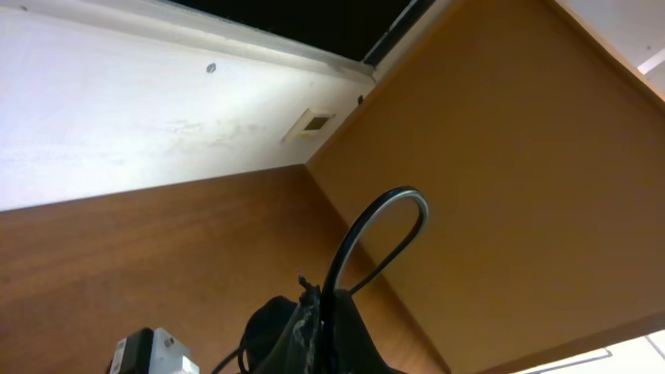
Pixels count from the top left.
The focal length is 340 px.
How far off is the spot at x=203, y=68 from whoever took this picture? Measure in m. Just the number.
0.54
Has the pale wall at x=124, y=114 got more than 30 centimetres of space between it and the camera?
yes
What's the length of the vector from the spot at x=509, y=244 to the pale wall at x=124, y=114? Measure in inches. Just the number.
36
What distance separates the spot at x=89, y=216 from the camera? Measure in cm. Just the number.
62
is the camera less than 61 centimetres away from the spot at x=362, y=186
no
